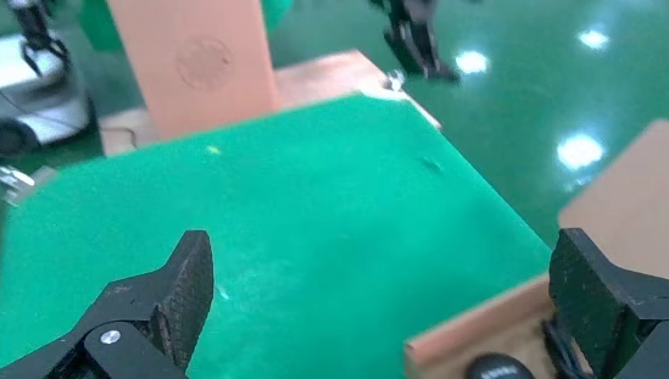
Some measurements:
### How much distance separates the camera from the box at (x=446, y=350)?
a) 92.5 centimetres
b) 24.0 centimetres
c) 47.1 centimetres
c) 47.1 centimetres

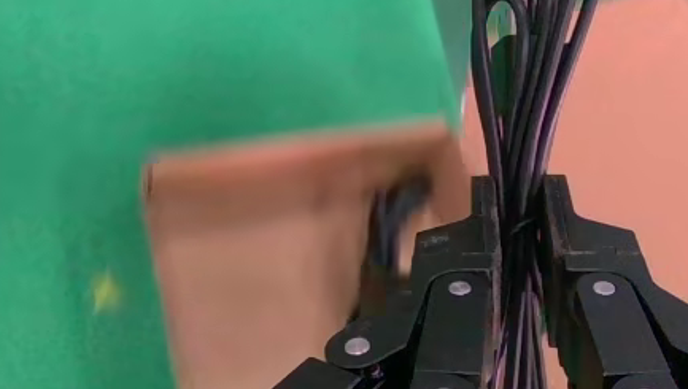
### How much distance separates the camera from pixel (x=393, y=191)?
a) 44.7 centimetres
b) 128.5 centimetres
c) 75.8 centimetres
a) 44.7 centimetres

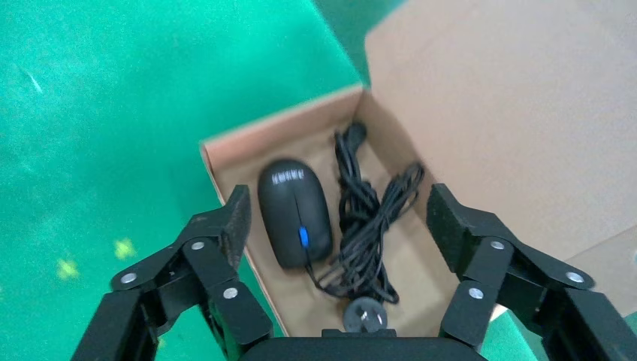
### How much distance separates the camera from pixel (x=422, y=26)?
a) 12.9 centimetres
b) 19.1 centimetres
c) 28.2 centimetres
c) 28.2 centimetres

